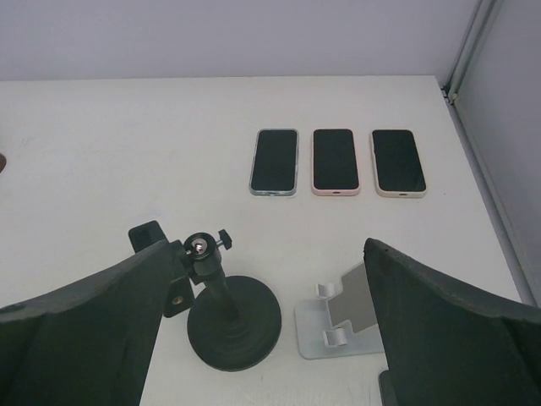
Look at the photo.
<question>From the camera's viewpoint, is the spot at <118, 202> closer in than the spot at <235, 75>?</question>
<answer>Yes.</answer>
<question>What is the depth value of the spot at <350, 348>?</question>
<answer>364 mm.</answer>
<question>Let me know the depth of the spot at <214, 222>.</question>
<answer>496 mm.</answer>
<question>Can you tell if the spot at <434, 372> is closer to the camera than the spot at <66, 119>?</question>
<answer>Yes.</answer>
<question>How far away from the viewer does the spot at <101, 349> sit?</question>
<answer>87 mm.</answer>
